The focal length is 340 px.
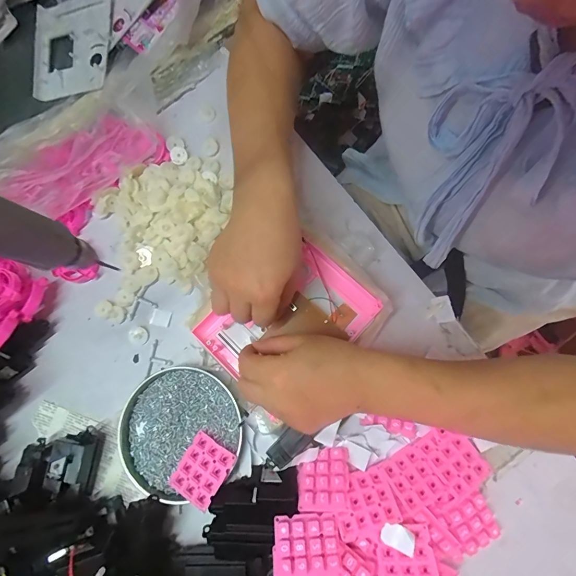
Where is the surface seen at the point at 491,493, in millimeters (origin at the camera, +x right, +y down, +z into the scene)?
(207, 209, 342)

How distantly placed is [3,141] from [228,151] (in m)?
0.289

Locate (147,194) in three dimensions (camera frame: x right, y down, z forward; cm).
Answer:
(-18.0, -12.0, 43.3)

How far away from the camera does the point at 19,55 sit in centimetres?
51.0

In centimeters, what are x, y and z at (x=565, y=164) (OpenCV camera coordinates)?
(18.2, -8.1, 22.1)

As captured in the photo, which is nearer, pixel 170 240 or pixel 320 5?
pixel 320 5

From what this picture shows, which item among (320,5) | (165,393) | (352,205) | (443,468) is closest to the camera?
(320,5)

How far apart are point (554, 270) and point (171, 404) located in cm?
40.3

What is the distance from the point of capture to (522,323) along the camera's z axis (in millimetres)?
462

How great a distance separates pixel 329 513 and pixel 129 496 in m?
0.227

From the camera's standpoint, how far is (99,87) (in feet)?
1.538

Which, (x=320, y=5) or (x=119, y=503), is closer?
(x=320, y=5)

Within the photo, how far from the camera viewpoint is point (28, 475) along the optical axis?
361 millimetres

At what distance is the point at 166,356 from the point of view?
40.9 centimetres

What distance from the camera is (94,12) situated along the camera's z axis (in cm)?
48.2

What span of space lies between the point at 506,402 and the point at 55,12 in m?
0.763

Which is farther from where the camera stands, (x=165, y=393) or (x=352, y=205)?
(x=352, y=205)

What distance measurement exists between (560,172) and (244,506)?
388mm

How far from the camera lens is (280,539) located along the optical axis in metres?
0.313

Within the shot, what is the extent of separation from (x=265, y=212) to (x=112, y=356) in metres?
0.276

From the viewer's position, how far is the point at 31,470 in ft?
1.188

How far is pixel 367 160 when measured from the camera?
0.466 m

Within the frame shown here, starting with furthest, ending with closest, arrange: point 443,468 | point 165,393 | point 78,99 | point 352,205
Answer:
point 78,99
point 352,205
point 165,393
point 443,468
